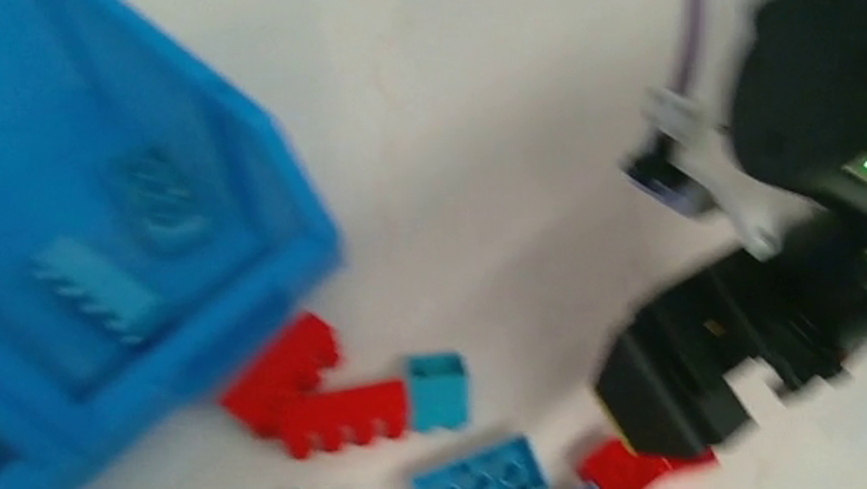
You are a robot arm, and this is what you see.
Input: Compared with 4.7 cm, is the small blue brick at (x=439, y=380) wider?
Output: nope
Input: In the picture, would the blue tray at (x=161, y=233) be moved right or left to get to the small blue brick at (x=439, y=380)?
Output: right
Input: In the picture, does the path from the blue tray at (x=161, y=233) to the small blue brick at (x=439, y=380) go down or up?
Output: down
